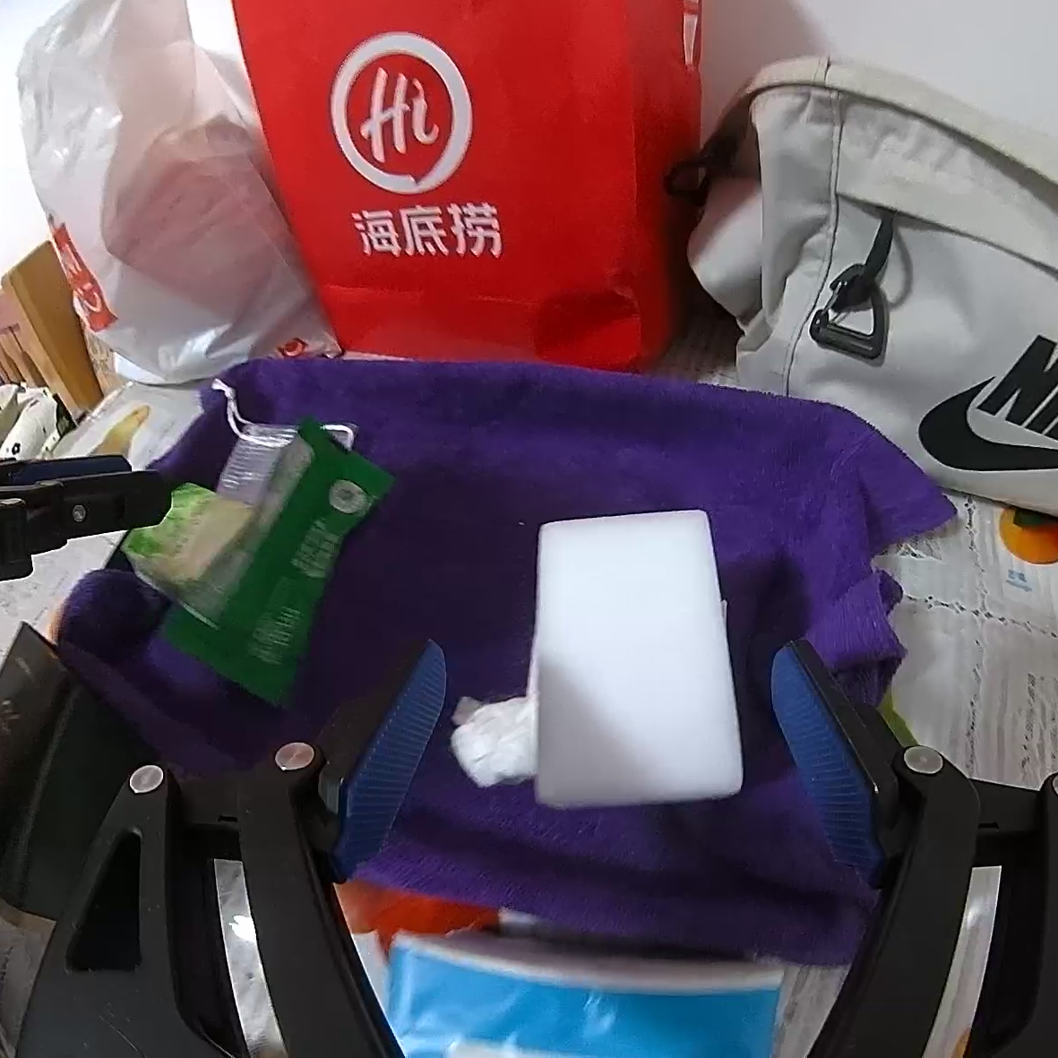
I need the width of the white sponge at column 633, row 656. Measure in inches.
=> 2.0 inches.
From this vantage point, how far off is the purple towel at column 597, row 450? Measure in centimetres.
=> 25.4 centimetres.
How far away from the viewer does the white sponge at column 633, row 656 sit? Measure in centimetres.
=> 13.6 centimetres.
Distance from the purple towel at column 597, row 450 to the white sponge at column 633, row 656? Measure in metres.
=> 0.134 metres.
